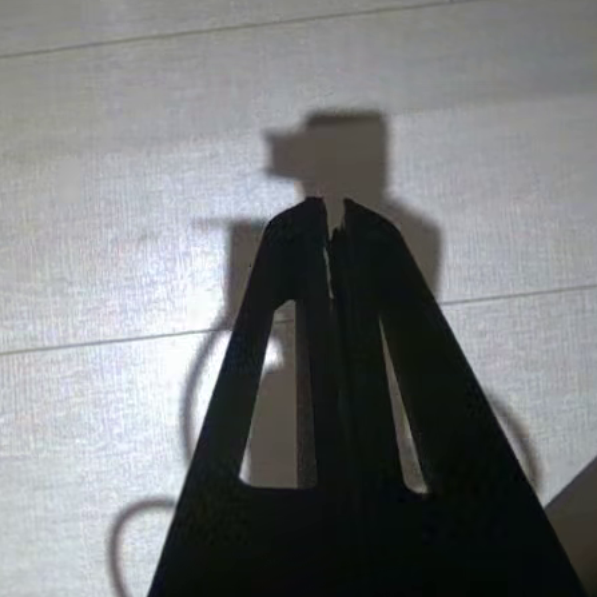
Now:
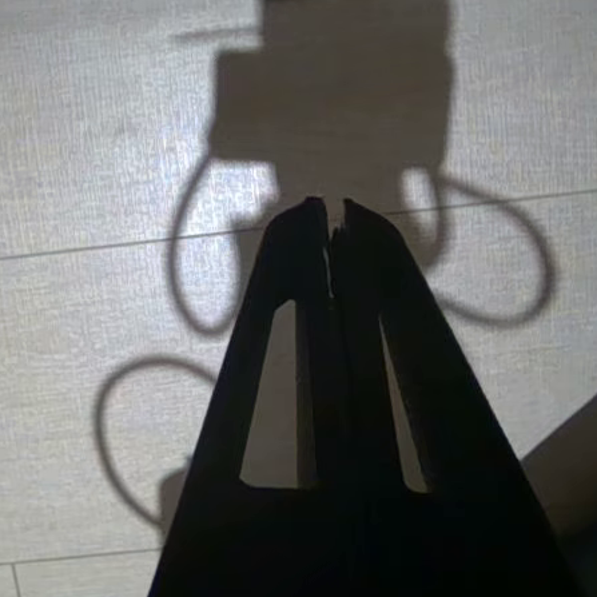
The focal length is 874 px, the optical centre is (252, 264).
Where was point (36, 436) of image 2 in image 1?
[55, 517]
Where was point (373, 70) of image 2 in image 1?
[361, 186]
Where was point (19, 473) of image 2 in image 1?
[37, 554]
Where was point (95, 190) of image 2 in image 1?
[119, 289]
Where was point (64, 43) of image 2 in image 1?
[98, 163]
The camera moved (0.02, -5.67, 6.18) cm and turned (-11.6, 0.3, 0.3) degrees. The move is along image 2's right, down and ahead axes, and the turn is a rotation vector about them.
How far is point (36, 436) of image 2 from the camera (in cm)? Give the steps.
Match in image 1: (55, 517)
Lens distortion: small
Corrected for the turn = (55, 517) rotated by (11.6, -0.3, -0.3) degrees = (58, 335)
Disparity in y = 335 − 436 = -101 px
Pixels from centre = 335 − 264 = 71 px
Depth = (focal length × move down − pixels from centre × move ahead) ÷ disparity = (874 × (-5.67) − 71 × 6.18) ÷ (-101) = (-4955.58 − 438.78) ÷ (-101) = -5394.36 ÷ (-101) = 53.4 cm
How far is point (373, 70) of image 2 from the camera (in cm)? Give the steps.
Match in image 1: (361, 186)
Lens distortion: small
Corrected for the turn = (361, 186) rotated by (11.6, -0.3, -0.3) degrees = (360, 1)
Disparity in y = 1 − 70 = -69 px
Pixels from centre = 1 − 264 = -263 px
Depth = (focal length × move down − pixels from centre × move ahead) ÷ disparity = (874 × (-5.67) − (-263) × 6.18) ÷ (-69) = (-4955.58 − (-1625.34)) ÷ (-69) = -3330.24 ÷ (-69) = 48.3 cm
